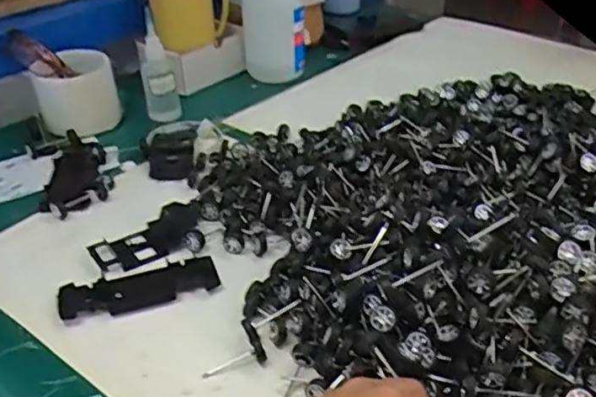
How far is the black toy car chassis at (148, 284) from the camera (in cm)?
51.2
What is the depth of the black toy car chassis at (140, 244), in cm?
56.1
